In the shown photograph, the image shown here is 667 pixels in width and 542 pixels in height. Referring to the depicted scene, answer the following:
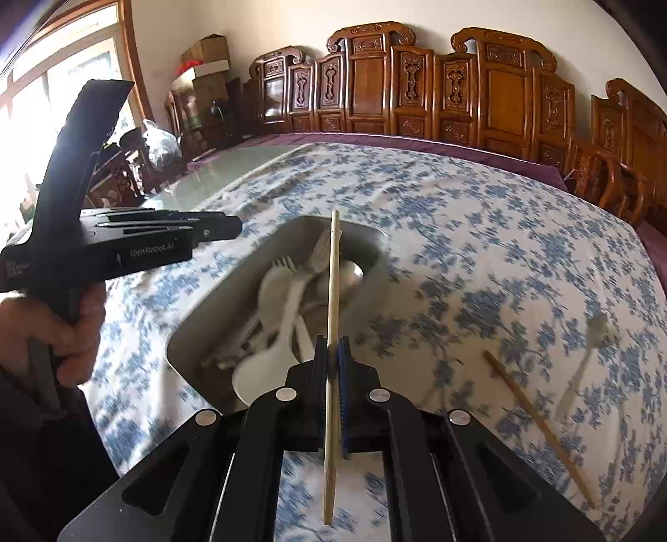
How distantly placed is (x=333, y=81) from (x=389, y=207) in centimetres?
127.7

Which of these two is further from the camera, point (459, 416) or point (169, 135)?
point (169, 135)

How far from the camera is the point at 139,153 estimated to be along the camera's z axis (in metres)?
0.948

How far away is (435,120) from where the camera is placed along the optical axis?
97.5 centimetres

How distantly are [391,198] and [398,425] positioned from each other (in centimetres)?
38.6

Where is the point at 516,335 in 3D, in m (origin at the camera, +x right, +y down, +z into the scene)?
(0.176, 0.051, 0.195)

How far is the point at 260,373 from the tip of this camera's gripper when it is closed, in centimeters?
9.2

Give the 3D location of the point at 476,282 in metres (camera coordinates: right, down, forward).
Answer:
(0.157, 0.001, 0.248)

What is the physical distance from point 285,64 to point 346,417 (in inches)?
73.89

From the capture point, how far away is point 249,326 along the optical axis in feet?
0.766

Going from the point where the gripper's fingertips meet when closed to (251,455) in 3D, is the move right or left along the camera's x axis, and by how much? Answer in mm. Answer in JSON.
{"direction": "left", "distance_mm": 22}

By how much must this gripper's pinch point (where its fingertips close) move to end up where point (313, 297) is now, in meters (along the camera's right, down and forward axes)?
(-0.020, -0.021, 0.131)

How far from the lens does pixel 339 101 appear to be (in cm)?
118.8

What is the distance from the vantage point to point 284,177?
20.81 inches

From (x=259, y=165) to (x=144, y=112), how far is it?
1813 mm

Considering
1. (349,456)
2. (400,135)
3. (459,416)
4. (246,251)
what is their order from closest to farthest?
(459,416) < (349,456) < (246,251) < (400,135)

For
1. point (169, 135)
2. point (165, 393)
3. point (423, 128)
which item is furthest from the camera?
point (169, 135)

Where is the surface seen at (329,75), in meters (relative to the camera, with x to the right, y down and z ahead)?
(-0.018, -1.187, 1.128)

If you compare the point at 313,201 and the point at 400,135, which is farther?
the point at 400,135

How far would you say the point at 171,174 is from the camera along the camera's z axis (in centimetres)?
141.1

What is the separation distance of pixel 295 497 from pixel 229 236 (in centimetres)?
20.1

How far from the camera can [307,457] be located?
0.154 meters

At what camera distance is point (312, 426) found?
70mm

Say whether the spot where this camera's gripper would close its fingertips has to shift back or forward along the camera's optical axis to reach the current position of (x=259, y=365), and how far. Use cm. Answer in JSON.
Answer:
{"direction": "forward", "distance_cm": 6.8}

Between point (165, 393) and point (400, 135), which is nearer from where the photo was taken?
point (165, 393)

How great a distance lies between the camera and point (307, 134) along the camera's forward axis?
4.313ft

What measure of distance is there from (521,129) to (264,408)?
1.300 m
